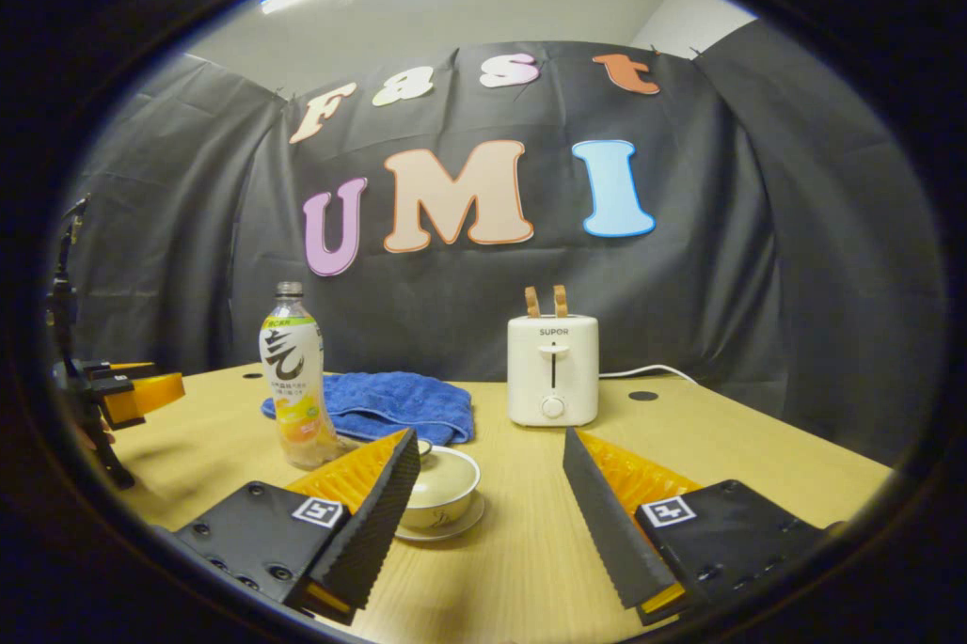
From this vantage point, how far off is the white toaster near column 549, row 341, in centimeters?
about 42.2 cm

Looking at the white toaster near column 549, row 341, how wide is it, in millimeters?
about 133 mm

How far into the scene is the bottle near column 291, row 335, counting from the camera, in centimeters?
about 24.5 cm

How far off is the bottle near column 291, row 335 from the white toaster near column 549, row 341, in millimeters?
about 329 mm

